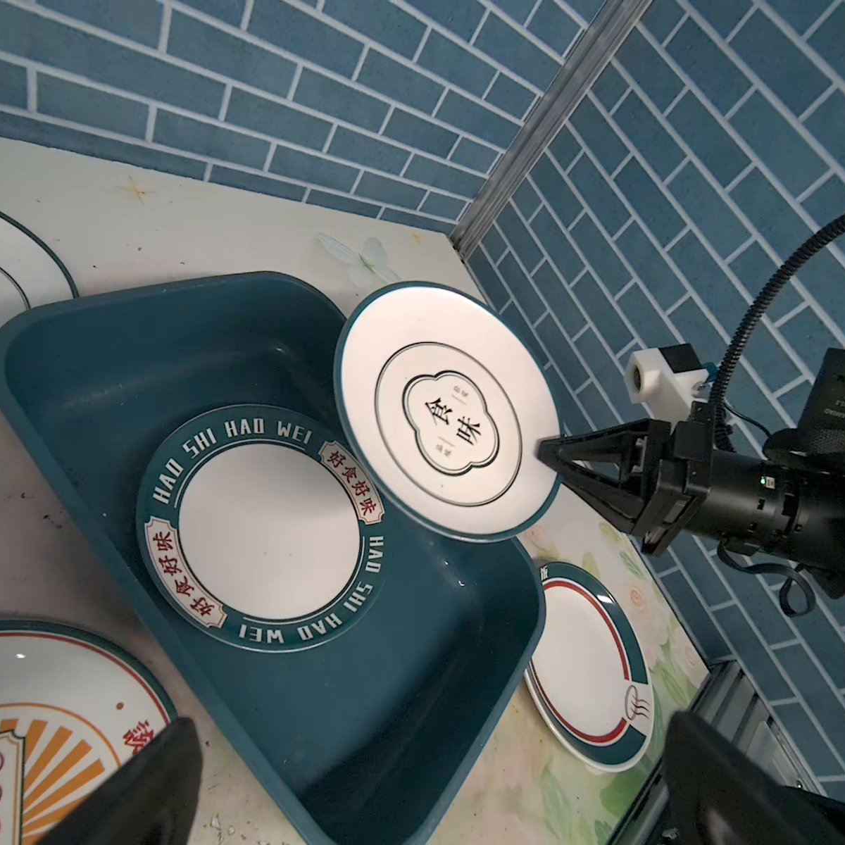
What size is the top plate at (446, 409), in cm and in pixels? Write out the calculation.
True size: about 17.7 cm
Opposite edges: (369, 298), (528, 525)
Size in the image = sqrt((528 - 369)^2 + (525 - 298)^2) = 277 px
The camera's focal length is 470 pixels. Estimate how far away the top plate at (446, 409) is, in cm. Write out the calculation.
Depth = focal length * true size / size in the image = 470 * 17.7 / 277 = 30.0 cm
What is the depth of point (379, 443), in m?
0.28
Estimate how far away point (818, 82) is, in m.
0.49
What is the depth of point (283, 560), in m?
0.34
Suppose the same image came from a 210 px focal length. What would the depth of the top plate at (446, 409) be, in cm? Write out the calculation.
Depth = focal length * true size / size in the image = 210 * 17.7 / 277 = 13.4 cm
